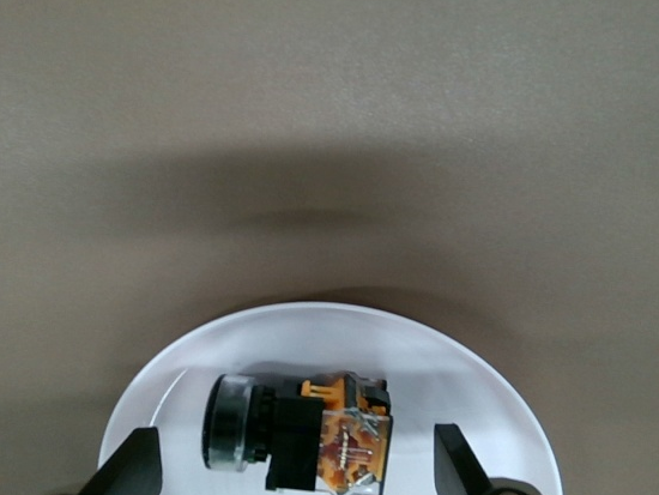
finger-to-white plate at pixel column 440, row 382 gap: 6.0 centimetres.
